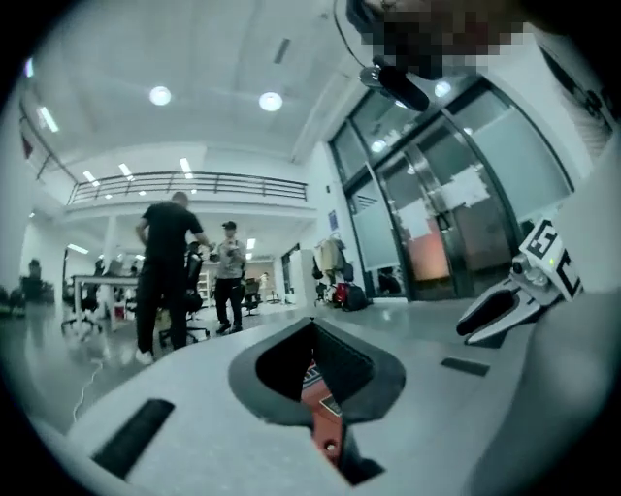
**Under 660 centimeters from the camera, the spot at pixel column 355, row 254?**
yes

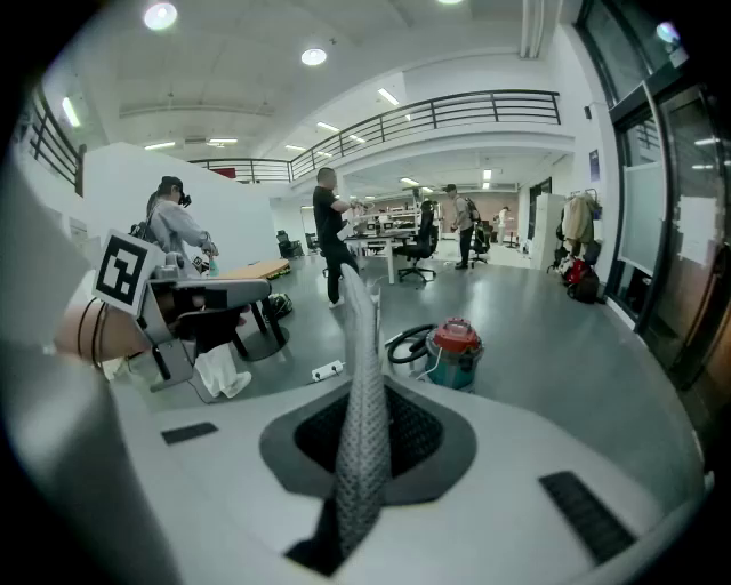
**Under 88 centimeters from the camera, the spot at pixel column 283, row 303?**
no

